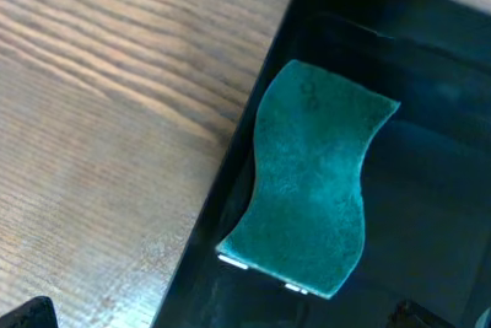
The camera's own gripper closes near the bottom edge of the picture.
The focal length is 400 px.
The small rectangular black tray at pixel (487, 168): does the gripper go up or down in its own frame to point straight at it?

down

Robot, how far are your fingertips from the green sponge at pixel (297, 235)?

4.7 inches

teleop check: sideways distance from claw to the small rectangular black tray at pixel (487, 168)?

6.3 inches to the right

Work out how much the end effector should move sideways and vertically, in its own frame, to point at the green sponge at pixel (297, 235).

1.6 inches to the right, 1.8 inches down

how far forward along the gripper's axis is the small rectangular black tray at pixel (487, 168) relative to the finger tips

5.8 inches

